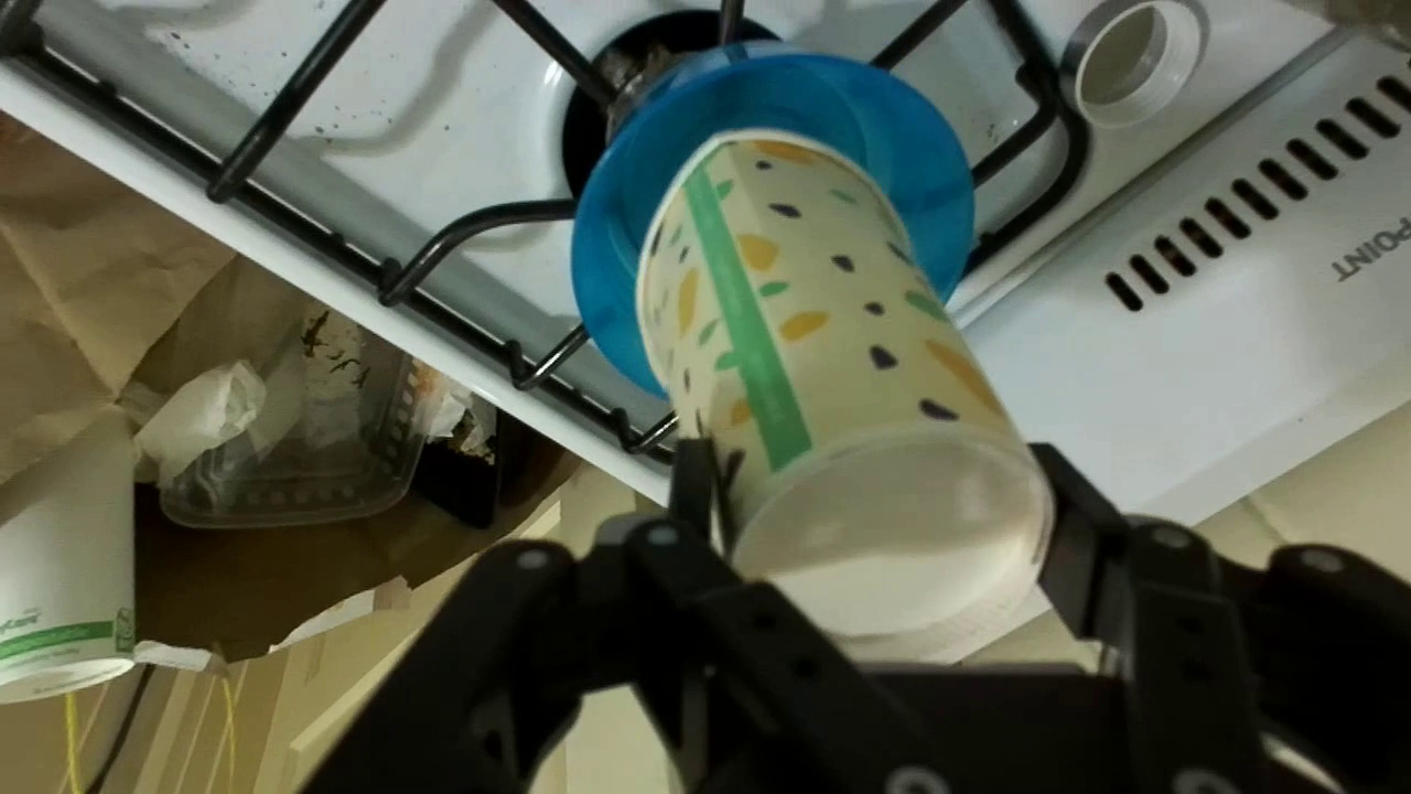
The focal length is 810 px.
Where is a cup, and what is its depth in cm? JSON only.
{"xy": [810, 360], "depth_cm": 15.4}
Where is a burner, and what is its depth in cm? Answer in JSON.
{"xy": [674, 34], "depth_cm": 28.6}
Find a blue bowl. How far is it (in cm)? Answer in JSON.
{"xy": [756, 84], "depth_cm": 21.3}
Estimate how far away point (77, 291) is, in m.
0.402
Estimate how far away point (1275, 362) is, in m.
0.287
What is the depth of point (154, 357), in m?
0.442
